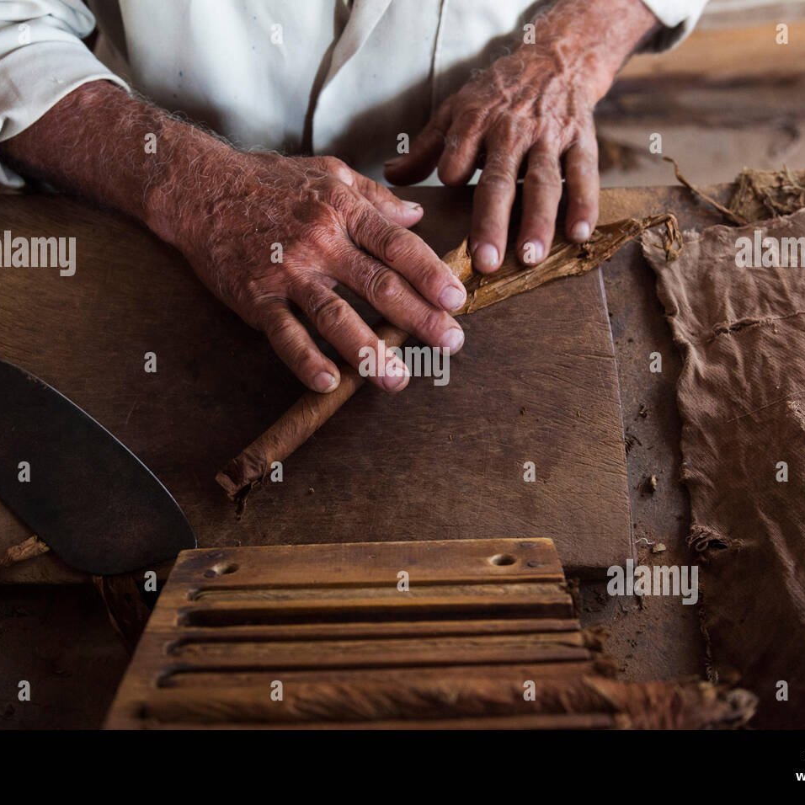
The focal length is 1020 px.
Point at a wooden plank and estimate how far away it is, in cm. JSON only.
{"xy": [243, 390], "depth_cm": 59.3}
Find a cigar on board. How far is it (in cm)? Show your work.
Pixel: (392, 335)
Edges: (215, 477), (665, 214)
Size in pixels = √((665 − 215)² + (477 − 214)²) = 521 px
Physical size ≈ 31.2 cm
Depth = focal length × physical size / size in pixels = 1020 × 31.2 / 521 = 61.1 cm
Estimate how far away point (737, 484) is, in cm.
55.6
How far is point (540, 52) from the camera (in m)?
0.698
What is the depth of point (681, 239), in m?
0.645
